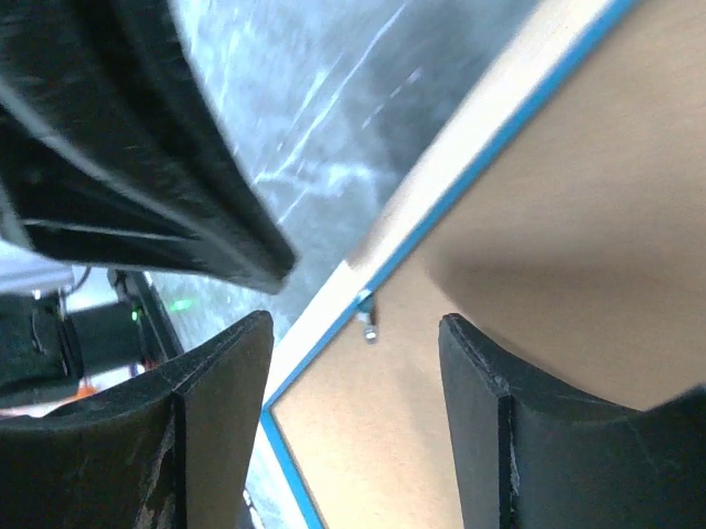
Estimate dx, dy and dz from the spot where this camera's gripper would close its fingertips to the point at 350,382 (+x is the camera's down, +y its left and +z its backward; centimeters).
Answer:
(3.7, 0.2, -7.5)

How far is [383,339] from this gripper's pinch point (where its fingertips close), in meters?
0.06

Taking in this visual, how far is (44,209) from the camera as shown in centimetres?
13.7

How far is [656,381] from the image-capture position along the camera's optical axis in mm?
120

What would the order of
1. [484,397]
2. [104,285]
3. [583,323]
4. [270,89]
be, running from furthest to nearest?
1. [104,285]
2. [270,89]
3. [583,323]
4. [484,397]

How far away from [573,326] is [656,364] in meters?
0.02

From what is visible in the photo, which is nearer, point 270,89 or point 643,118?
point 643,118

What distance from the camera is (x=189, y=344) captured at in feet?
1.32

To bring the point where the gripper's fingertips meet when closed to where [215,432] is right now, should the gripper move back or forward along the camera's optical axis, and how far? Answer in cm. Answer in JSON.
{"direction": "back", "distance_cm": 5.1}

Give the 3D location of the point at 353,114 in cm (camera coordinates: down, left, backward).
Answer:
(-6.2, 0.0, -19.8)

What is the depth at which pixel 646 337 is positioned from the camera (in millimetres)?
121

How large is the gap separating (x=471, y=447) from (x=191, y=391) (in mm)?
57

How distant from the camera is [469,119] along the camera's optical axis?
0.13 meters

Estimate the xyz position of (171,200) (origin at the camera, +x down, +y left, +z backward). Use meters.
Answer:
(-0.017, 0.048, -0.129)

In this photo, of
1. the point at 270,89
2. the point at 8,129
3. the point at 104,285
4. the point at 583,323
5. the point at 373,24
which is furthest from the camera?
the point at 104,285

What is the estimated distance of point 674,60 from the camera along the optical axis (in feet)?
0.35

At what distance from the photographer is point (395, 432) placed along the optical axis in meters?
0.20

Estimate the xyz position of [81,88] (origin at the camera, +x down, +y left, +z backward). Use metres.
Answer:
(-0.037, 0.057, -0.101)

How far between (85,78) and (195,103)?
3.6 cm

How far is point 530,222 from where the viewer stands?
0.466ft

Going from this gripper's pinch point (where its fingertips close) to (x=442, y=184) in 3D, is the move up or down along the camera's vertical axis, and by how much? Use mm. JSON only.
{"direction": "up", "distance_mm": 43}

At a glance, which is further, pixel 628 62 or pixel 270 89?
pixel 270 89

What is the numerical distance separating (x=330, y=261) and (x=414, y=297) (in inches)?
2.30

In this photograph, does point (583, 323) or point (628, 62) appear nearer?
point (628, 62)

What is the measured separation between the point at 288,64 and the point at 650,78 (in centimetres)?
16.2

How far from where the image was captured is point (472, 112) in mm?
133

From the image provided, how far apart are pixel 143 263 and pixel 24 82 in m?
0.08
